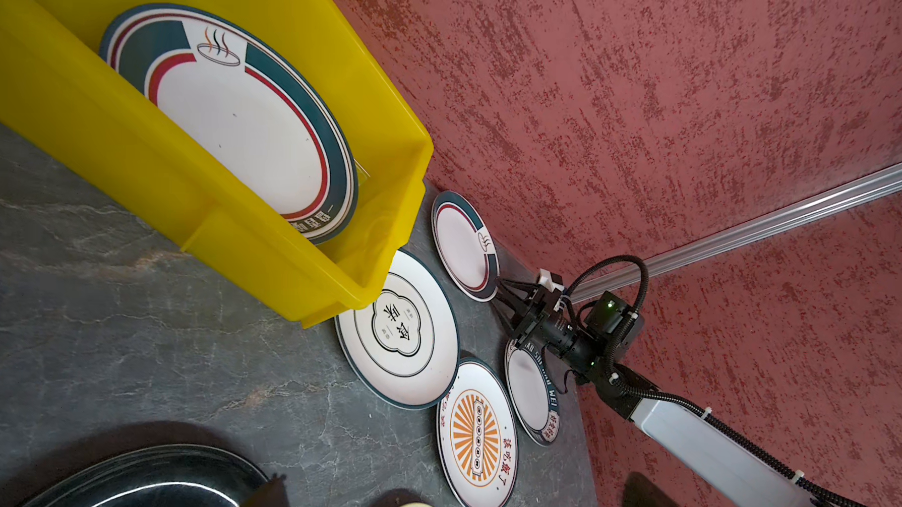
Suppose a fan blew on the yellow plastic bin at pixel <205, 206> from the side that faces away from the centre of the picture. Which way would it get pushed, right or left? right
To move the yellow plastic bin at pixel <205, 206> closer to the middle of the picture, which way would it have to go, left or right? right
